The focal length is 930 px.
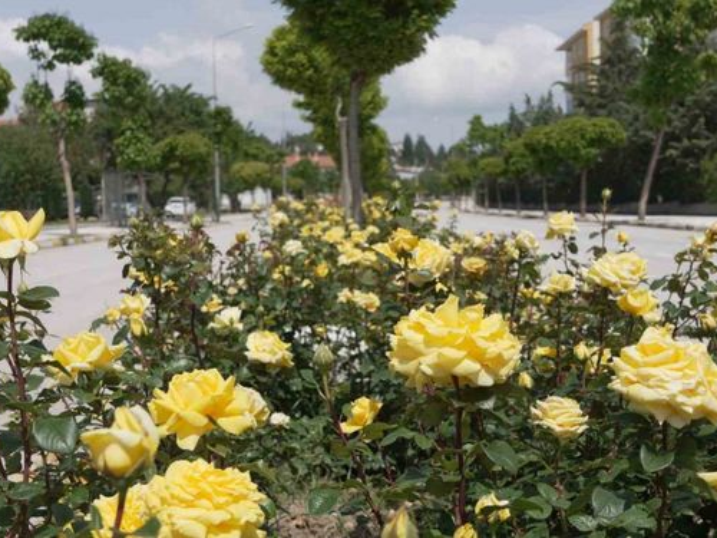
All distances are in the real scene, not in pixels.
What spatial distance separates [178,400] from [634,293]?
1.39 metres

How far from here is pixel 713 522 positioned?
1.85 m

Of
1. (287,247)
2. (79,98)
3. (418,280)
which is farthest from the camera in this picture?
(79,98)

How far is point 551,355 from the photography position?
3.17 meters

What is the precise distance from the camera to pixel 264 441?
9.92 feet

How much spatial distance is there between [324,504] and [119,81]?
33.9 m

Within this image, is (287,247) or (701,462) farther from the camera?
(287,247)

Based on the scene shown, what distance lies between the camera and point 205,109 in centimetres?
4824

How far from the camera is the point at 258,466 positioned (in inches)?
61.9

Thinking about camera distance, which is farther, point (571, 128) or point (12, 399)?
point (571, 128)

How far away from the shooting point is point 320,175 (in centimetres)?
7879

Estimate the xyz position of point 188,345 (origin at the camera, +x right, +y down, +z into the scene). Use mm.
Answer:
(-641, 287, 3492)

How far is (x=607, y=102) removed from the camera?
49.9 m

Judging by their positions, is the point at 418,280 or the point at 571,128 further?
the point at 571,128

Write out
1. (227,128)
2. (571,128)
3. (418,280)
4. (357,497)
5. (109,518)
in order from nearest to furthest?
(109,518) < (357,497) < (418,280) < (571,128) < (227,128)

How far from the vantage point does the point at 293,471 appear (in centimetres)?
318

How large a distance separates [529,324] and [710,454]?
159cm

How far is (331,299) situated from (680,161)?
3997 cm

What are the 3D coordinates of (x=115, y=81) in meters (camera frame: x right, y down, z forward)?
(-8.81, -6.81, 33.51)

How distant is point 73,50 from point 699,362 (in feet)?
92.3

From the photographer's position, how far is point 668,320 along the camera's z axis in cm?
325

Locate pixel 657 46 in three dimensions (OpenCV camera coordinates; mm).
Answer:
(8891, -6611, 27662)

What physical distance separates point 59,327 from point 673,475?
25.9 ft
